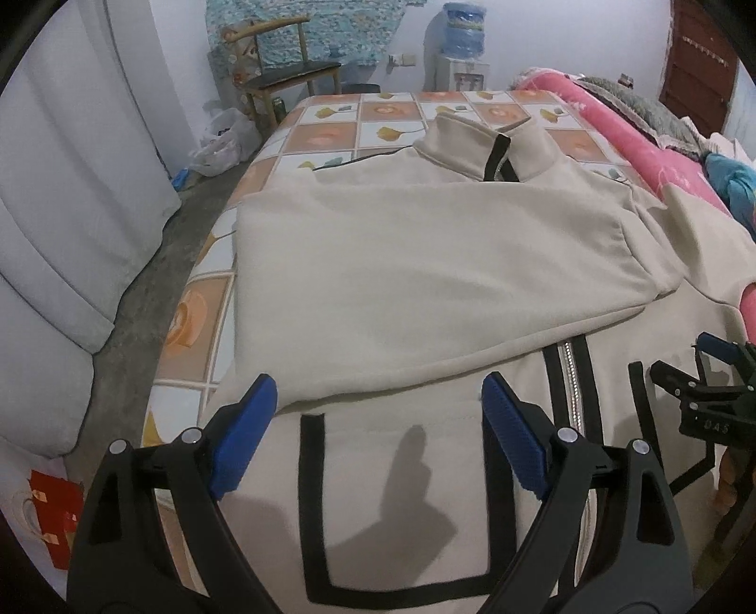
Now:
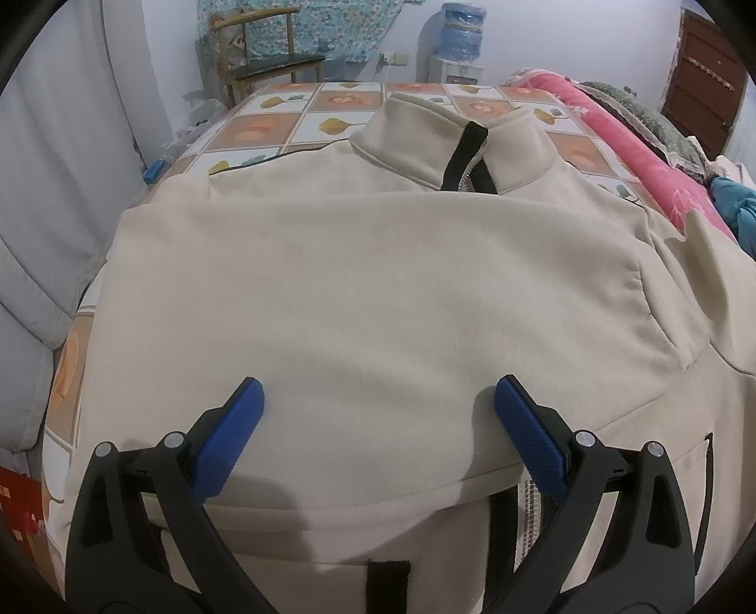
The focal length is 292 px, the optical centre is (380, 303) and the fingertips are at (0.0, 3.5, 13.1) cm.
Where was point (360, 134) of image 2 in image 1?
[422, 143]
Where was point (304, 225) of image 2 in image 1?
[404, 204]
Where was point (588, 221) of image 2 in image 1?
[584, 197]
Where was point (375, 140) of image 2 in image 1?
[434, 147]
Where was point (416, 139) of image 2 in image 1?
[465, 147]
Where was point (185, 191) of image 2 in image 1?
[301, 180]
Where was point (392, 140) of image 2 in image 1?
[447, 147]
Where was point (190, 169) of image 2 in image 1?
[277, 168]
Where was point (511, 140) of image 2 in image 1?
[526, 143]
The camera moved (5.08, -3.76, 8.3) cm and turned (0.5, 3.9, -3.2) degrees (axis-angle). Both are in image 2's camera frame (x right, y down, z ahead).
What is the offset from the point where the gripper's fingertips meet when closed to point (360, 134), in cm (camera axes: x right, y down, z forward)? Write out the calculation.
Match in image 1: (422, 143)
Lens distortion: too large to triangulate
Depth by eye ≈ 19.4 cm
Right of the camera ≈ -1.5 cm
Down from the camera ≈ -12.8 cm
Offset = (right, down, depth) - fingertips = (-1.5, -12.8, 19.4) - (0.0, 3.5, 13.1) = (-1.5, -16.3, 6.3) cm
Between the fingers? no
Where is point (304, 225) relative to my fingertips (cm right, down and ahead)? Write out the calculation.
Match in image 1: (404, 204)
Lens distortion: too large to triangulate
Depth by eye ≈ 15.2 cm
Right of the camera ≈ -4.2 cm
Down from the camera ≈ -4.3 cm
Offset = (right, down, depth) - fingertips = (-4.2, -4.3, 15.2) - (0.0, 3.5, 13.1) = (-4.2, -7.8, 2.1) cm
Between the fingers? no
